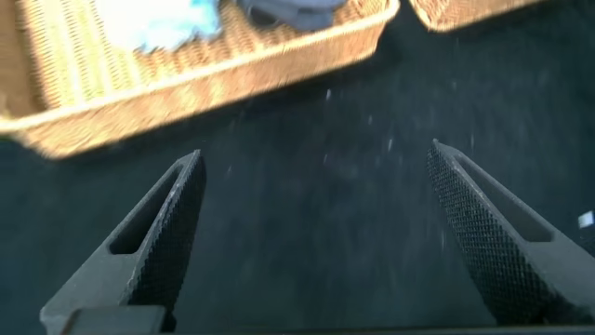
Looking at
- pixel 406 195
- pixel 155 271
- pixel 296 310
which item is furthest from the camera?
pixel 406 195

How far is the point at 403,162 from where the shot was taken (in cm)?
32.9

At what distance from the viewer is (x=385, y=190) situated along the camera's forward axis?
31.8cm

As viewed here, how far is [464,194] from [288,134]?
0.818 ft

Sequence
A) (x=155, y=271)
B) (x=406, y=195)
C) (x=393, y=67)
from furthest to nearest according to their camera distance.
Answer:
1. (x=393, y=67)
2. (x=406, y=195)
3. (x=155, y=271)

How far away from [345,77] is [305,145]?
0.329 feet

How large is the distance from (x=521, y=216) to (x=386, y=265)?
23.2 cm

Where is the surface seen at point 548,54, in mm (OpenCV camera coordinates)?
(334, -145, 386)

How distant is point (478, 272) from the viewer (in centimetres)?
8.8

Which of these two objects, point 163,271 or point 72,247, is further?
point 72,247

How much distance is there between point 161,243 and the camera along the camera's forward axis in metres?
0.081

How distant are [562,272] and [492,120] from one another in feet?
1.134

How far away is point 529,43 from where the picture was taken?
389 mm

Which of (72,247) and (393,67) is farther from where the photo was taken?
(393,67)

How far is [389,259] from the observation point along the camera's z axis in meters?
0.297

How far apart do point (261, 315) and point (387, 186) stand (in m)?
0.179

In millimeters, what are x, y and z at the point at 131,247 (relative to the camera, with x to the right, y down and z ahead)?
(-43, 22, 80)

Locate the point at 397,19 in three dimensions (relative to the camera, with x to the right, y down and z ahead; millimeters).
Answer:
(138, -192, 390)

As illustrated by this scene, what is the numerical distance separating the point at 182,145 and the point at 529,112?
0.409 meters

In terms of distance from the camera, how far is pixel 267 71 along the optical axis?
0.315 m

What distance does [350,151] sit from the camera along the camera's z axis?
329mm

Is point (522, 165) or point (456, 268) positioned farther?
point (522, 165)

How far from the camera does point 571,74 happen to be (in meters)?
0.379
